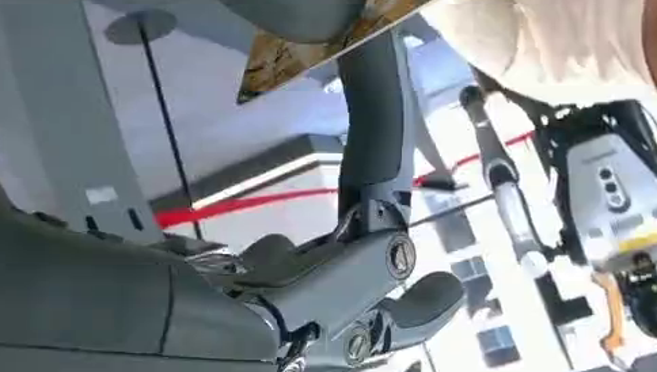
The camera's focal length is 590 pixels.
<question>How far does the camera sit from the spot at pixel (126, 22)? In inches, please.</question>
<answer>88 inches</answer>
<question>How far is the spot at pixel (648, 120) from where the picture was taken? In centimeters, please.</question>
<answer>166 centimeters</answer>
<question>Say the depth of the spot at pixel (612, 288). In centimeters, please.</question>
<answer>159 centimeters</answer>
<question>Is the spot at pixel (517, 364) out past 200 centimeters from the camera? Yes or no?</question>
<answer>yes</answer>
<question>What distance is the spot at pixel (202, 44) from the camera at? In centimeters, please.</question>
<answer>268 centimeters</answer>
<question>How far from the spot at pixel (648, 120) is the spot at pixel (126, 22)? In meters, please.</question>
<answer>1.85 meters</answer>
